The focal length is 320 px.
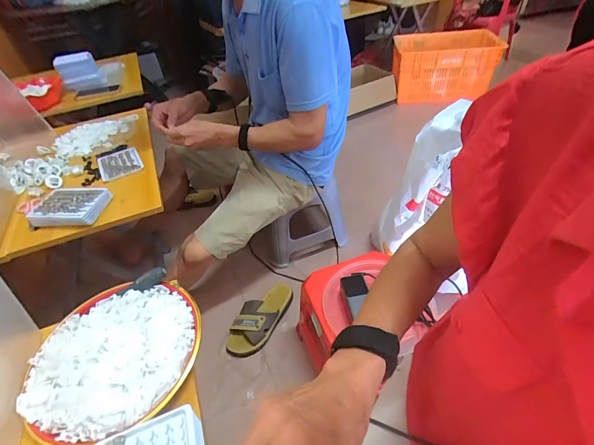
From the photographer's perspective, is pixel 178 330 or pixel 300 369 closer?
pixel 178 330

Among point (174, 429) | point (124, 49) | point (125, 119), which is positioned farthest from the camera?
point (124, 49)

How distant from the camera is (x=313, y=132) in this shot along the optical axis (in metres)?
0.79

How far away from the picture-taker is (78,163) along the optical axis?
2.692ft

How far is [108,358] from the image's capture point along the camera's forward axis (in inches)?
15.82

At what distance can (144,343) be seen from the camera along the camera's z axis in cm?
42.2

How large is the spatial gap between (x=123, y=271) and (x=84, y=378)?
2.544ft

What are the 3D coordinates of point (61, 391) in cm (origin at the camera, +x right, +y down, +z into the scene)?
(-27.7, 19.9, 37.4)

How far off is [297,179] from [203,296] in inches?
23.08

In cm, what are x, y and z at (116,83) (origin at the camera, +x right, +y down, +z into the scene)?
(-68.5, -52.7, 120.7)

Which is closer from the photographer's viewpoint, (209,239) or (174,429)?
(174,429)

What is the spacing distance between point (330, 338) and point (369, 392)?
1.447 feet

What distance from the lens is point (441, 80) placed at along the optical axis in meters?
1.96

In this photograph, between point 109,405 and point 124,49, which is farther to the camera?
point 124,49

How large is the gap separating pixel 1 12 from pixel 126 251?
1.27 meters

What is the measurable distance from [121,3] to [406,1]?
169.0cm

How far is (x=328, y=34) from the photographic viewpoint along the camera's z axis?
71.2 centimetres

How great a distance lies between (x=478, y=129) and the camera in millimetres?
234

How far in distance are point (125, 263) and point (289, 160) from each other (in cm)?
78.1

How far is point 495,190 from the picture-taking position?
23.3 cm

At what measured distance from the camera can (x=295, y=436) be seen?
0.21m

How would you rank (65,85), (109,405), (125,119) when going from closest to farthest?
1. (109,405)
2. (125,119)
3. (65,85)

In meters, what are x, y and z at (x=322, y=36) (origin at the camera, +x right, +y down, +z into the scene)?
(0.057, -0.410, 0.699)
